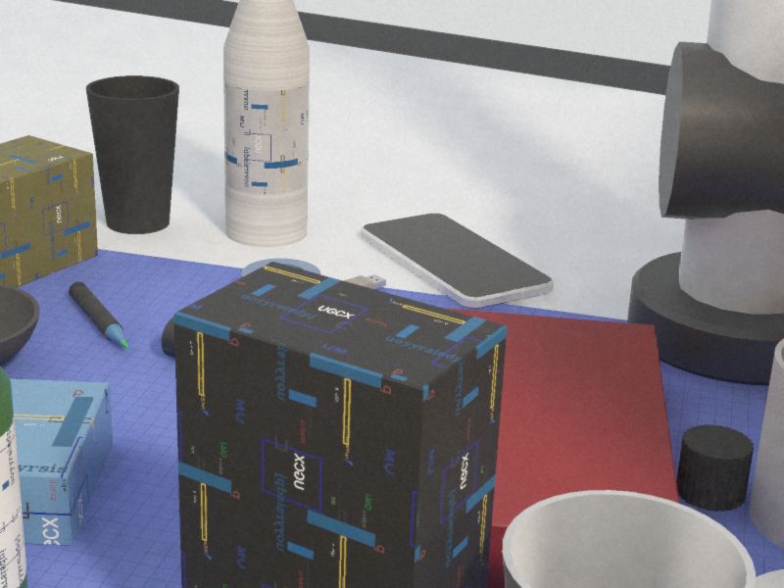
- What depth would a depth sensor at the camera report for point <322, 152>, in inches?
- Close to 47.0 inches.
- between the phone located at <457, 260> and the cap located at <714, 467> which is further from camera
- The phone, I'd say.
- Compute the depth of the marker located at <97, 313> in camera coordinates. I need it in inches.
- It's about 33.3 inches away.
